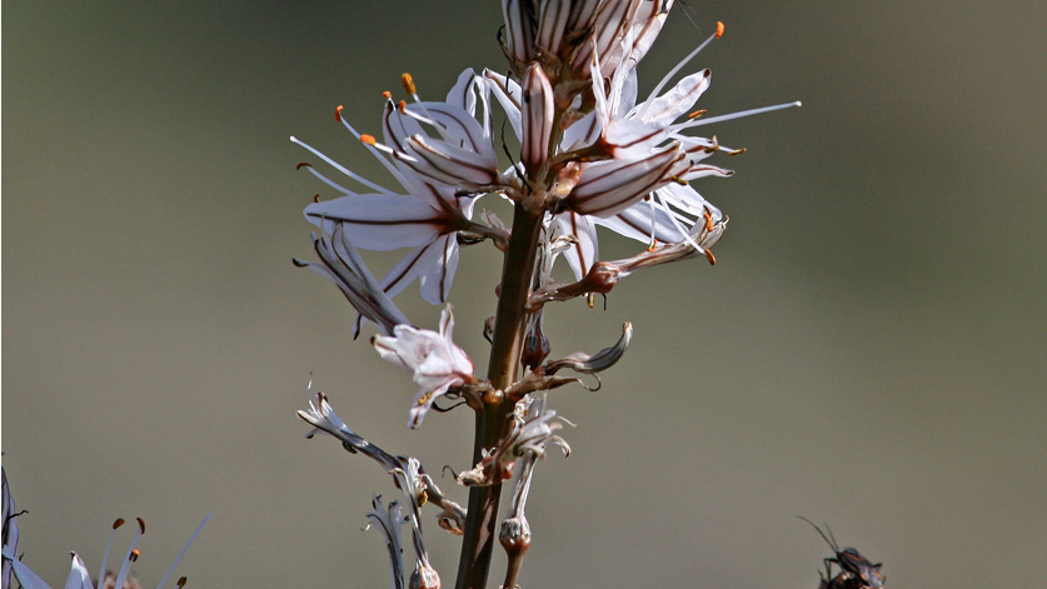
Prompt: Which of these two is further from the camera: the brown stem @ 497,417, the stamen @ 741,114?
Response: the stamen

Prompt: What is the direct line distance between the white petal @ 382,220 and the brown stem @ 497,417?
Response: 2.8 cm

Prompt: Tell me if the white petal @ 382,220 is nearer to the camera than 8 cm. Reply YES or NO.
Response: NO

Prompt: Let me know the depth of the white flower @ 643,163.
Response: 17.5 cm

